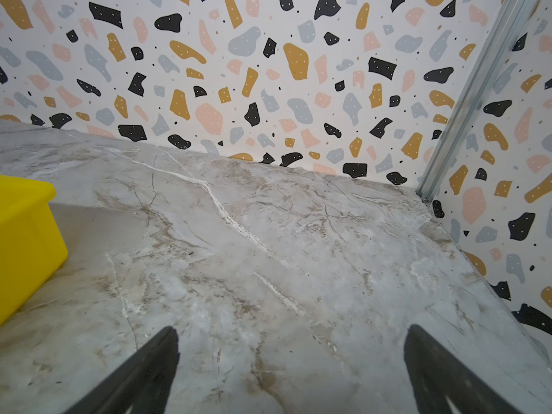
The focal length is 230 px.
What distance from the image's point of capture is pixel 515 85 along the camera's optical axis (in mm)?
349

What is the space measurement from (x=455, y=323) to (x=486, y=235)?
0.223 meters

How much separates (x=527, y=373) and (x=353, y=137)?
0.411 m

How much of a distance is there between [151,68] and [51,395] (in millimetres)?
481

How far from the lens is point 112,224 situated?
300 millimetres

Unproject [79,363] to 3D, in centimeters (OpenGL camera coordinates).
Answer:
(-14.2, -10.6, -18.1)

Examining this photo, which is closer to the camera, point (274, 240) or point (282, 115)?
point (274, 240)

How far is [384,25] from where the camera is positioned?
15.41 inches

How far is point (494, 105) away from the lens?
38.3 centimetres

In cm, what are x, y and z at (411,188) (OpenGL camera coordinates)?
(32.6, 4.2, -53.3)

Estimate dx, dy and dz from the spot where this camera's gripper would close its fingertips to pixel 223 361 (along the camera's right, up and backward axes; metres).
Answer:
(-0.046, -0.065, -0.095)

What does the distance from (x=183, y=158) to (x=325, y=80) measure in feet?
1.024

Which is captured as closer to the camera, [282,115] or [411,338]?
[411,338]

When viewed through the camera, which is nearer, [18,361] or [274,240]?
[18,361]

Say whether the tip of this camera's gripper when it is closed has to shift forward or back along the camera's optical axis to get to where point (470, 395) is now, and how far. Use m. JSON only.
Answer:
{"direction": "back", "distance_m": 0.036}

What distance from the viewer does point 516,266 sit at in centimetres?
31.5

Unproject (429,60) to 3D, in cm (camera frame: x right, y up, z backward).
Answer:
(28.4, 25.5, -40.8)

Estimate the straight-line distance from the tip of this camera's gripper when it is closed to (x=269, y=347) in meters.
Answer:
0.124

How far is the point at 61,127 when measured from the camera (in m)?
0.537

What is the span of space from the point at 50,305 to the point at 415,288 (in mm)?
364

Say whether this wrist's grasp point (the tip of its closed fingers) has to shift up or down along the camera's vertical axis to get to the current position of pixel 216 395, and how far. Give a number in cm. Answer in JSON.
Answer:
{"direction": "down", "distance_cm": 7.7}

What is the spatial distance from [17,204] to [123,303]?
0.107 metres

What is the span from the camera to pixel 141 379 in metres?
0.076

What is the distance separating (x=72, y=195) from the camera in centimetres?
33.6

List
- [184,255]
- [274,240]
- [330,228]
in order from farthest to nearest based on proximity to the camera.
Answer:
1. [330,228]
2. [274,240]
3. [184,255]

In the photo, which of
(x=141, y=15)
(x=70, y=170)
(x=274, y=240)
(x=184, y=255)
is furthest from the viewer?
(x=141, y=15)

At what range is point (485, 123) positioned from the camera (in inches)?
15.65
